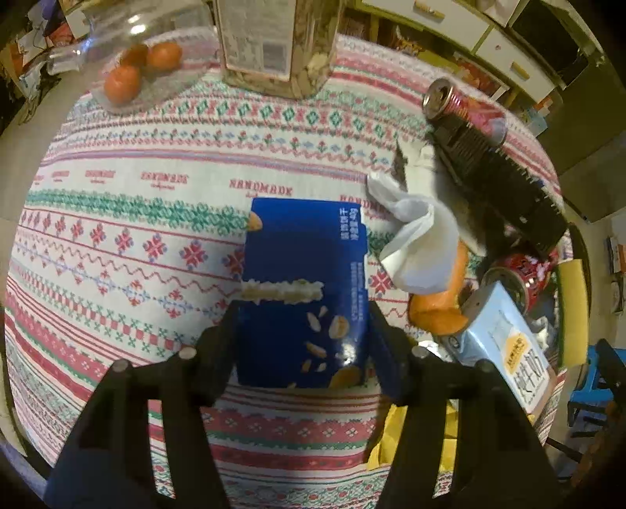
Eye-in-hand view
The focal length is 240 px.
Give the depth of the yellow bag seen at [391, 438] relative to the camera.
A. 377mm B. 101mm C. 195mm D. 52mm
B. 101mm
Give the depth of the orange wrapper seen at [442, 309] relative to the camera.
A. 123mm B. 77mm C. 196mm
A. 123mm
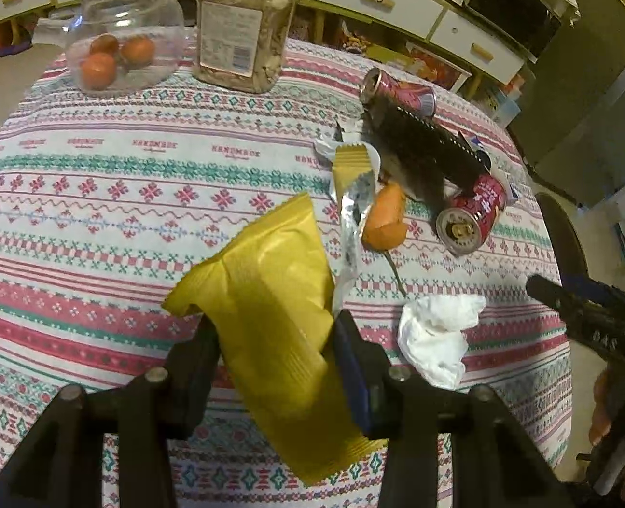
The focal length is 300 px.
Give the depth of pixel [347, 137] relative to the camera.
A. 258mm B. 431mm
A. 258mm
Give the depth of pixel [475, 329] relative to the camera.
A. 155mm B. 362mm C. 237mm D. 553mm
C. 237mm
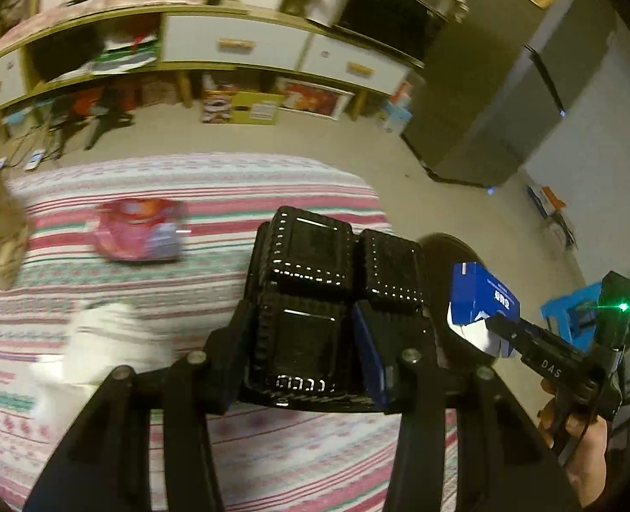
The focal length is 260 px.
Give the depth of the red can seen at [138, 230] relative to the camera.
A. 359mm B. 175mm
B. 175mm
Give the depth of pixel [131, 226] relative to the camera.
A. 566mm B. 174mm C. 314mm
B. 174mm
